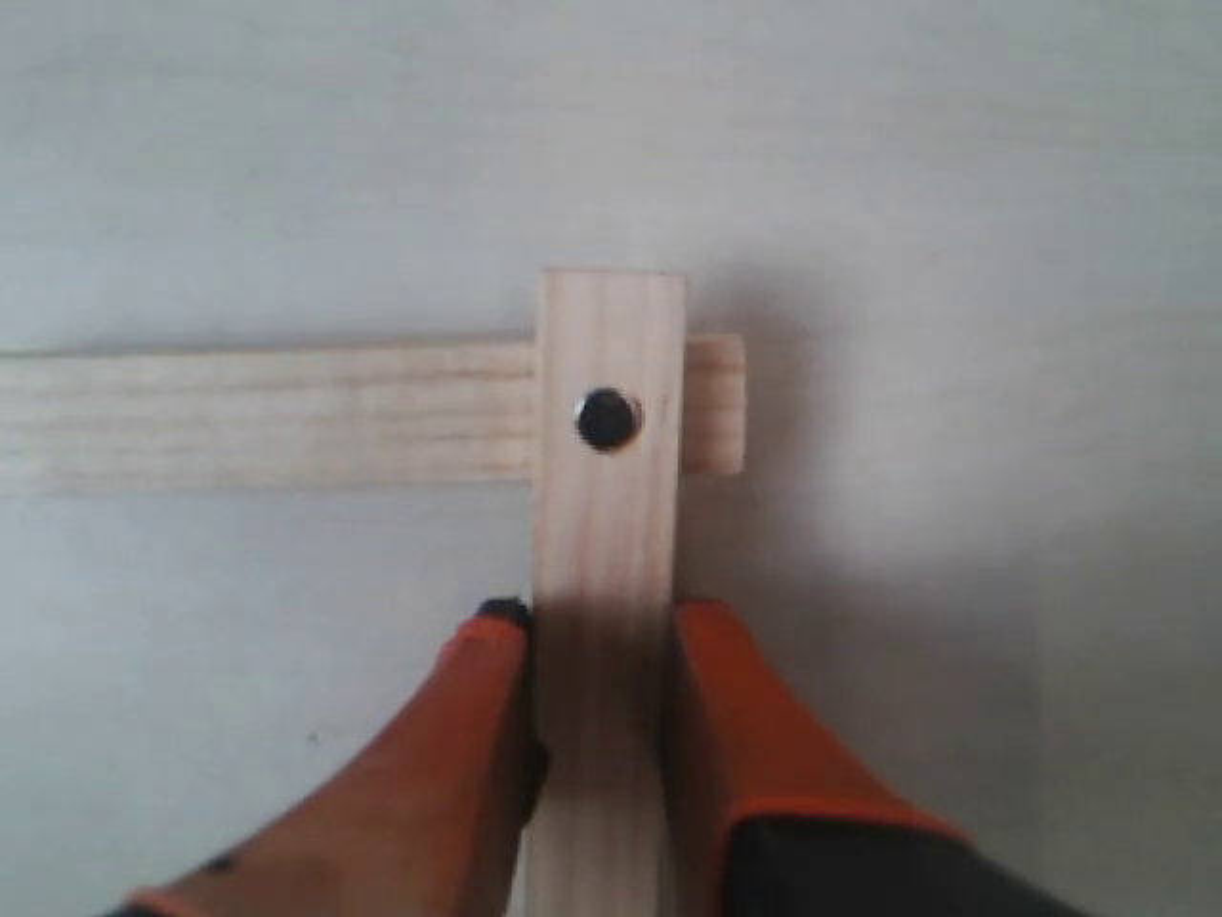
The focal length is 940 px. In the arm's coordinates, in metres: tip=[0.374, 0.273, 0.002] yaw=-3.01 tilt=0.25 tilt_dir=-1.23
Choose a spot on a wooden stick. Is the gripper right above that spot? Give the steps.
Wooden stick: at (606, 499)
Where the gripper would land: (604, 667)
Error right in the image ~ 0.000 m
Error up in the image ~ 0.024 m
Image right, in the arm's axes = (cos(yaw), sin(yaw)) = (cos(-3.01), sin(-3.01)) = (-0.991, -0.131)
Image up, in the arm's axes = (-sin(yaw), cos(yaw)) = (0.131, -0.991)
Move = error right * image right + error up * image up = 0.000 * (-0.991, -0.131) + 0.024 * (0.131, -0.991) = (0.003, -0.024) m
Target = tip + move = (0.374, 0.273) + (0.003, -0.024) = (0.377, 0.249) m
Distance to move = sqrt(0.003**2 + (-0.024)**2) = 0.024 m
Lined up (within 0.02 m)? 0.024 >= 0.02, so no
